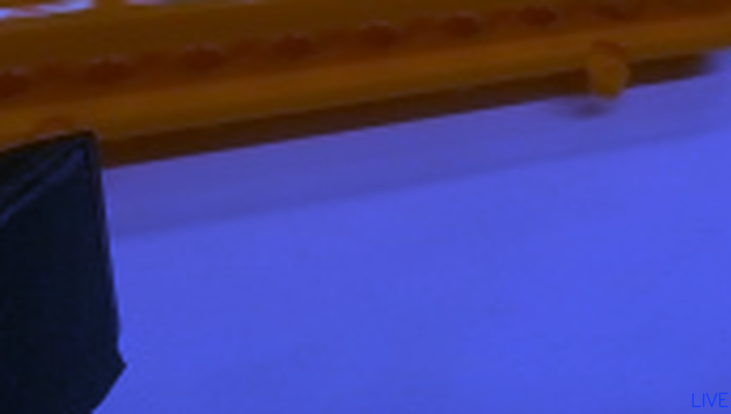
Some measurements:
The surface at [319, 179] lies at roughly 228 millimetres from the camera.
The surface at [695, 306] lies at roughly 202 millimetres from the camera.
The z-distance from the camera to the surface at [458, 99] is 249 millimetres.
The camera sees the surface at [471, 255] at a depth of 212 millimetres.
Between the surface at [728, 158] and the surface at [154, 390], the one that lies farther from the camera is the surface at [728, 158].
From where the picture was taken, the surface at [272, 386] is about 189 millimetres away.
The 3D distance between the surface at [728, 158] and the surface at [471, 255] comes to 79 millimetres.
